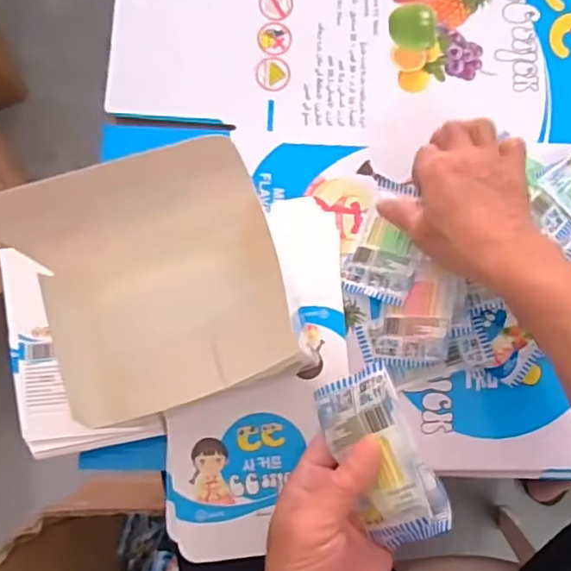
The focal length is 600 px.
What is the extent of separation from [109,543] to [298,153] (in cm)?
61.8

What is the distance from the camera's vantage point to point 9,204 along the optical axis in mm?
335

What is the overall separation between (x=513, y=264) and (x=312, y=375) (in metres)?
0.175

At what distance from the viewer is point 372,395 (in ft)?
1.132

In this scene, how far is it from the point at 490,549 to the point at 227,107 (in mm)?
812

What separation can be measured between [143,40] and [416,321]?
0.347 metres

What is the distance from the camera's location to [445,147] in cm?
47.0

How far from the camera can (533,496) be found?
908 millimetres

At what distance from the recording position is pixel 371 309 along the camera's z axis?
51.3 centimetres

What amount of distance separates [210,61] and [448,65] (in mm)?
213

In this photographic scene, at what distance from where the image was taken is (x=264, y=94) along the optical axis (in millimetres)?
575

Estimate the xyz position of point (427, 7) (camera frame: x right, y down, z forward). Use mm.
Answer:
(139, -253, 578)

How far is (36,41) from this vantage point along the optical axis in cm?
131.2

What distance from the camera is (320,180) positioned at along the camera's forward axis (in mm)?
549

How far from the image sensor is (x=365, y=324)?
1.667 ft

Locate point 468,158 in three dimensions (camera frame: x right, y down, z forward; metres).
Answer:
(0.137, -0.091, 0.433)

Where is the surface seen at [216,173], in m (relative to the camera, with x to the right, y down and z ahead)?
(-0.033, -0.061, 0.373)

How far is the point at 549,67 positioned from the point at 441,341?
0.287 m
